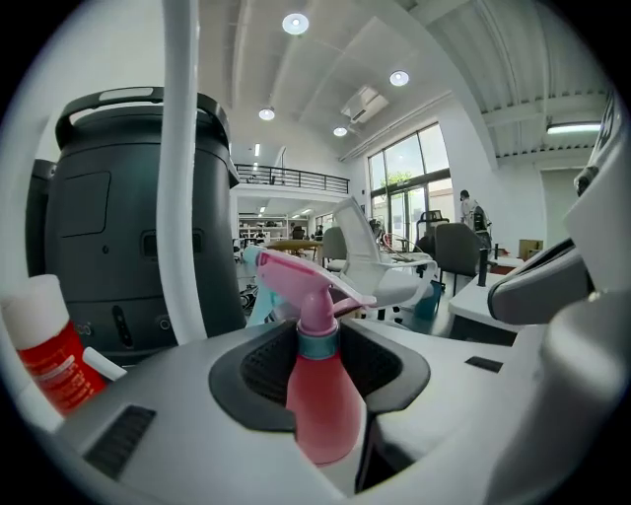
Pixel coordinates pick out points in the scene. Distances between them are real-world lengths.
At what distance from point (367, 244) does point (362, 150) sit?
6.463 metres

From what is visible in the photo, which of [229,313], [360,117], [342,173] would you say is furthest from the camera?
[342,173]

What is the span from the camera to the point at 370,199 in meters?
5.785

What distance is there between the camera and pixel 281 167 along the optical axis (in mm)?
5445

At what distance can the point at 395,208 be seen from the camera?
195.74 inches

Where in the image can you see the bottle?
[320,395]

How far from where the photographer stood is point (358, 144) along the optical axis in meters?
5.158

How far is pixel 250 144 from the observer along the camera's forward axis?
4.636m

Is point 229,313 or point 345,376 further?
point 229,313

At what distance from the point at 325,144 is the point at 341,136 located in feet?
2.772

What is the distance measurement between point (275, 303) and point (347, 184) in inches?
287.08

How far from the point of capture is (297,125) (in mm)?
4808

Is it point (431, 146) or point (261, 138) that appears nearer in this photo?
point (431, 146)

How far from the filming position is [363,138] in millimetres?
4880

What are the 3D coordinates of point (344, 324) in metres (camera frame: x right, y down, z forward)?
(0.018, 0.047, 0.089)

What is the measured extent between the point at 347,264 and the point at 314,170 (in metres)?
5.952

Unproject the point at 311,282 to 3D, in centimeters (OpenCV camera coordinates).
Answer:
(-0.3, 2.0, 9.0)

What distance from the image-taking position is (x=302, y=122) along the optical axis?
15.748ft
